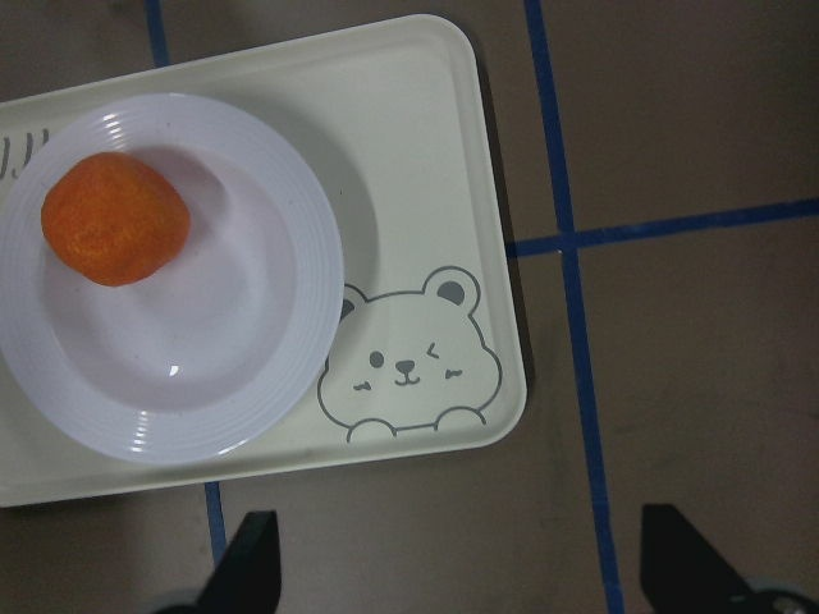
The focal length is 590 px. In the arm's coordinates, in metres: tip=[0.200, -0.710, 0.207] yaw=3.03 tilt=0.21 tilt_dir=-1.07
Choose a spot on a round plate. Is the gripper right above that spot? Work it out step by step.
Round plate: at (169, 367)
Where the gripper would land: (474, 427)
Error right in the picture ≈ -0.196 m
Error up in the picture ≈ 0.039 m
Picture right, in the arm's axes = (cos(yaw), sin(yaw)) = (cos(3.03), sin(3.03)) = (-0.994, 0.111)
Picture up, in the arm's axes = (-sin(yaw), cos(yaw)) = (-0.111, -0.994)
Move = error right × picture right + error up × picture up = -0.196 × (-0.994, 0.111) + 0.039 × (-0.111, -0.994) = (0.190, -0.061) m
New position = tip + move = (0.200, -0.710) + (0.190, -0.061) = (0.390, -0.771) m
Distance to move = √(0.190² + (-0.061)²) = 0.200 m
Lined up (within 0.02 m)? 0.200 ≥ 0.02, so no
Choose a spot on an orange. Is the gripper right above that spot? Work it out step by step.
Orange: at (115, 220)
Where the gripper would land: (474, 427)
Error right in the picture ≈ -0.185 m
Error up in the picture ≈ 0.119 m
Picture right, in the arm's axes = (cos(yaw), sin(yaw)) = (cos(3.03), sin(3.03)) = (-0.994, 0.111)
Picture up, in the arm's axes = (-sin(yaw), cos(yaw)) = (-0.111, -0.994)
Move = error right × picture right + error up × picture up = -0.185 × (-0.994, 0.111) + 0.119 × (-0.111, -0.994) = (0.171, -0.139) m
New position = tip + move = (0.200, -0.710) + (0.171, -0.139) = (0.371, -0.849) m
Distance to move = √(0.171² + (-0.139)²) = 0.220 m
Lined up (within 0.02 m)? 0.220 ≥ 0.02, so no
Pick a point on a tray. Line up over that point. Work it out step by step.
Tray: at (376, 101)
Where the gripper would land: (474, 427)
Error right in the picture ≈ -0.056 m
Error up in the picture ≈ 0.203 m
Picture right, in the arm's axes = (cos(yaw), sin(yaw)) = (cos(3.03), sin(3.03)) = (-0.994, 0.111)
Picture up, in the arm's axes = (-sin(yaw), cos(yaw)) = (-0.111, -0.994)
Move = error right × picture right + error up × picture up = -0.056 × (-0.994, 0.111) + 0.203 × (-0.111, -0.994) = (0.033, -0.208) m
New position = tip + move = (0.200, -0.710) + (0.033, -0.208) = (0.233, -0.918) m
Distance to move = √(0.033² + (-0.208)²) = 0.211 m
Lined up before moving (within 0.02 m)? 0.211 ≥ 0.02, so no
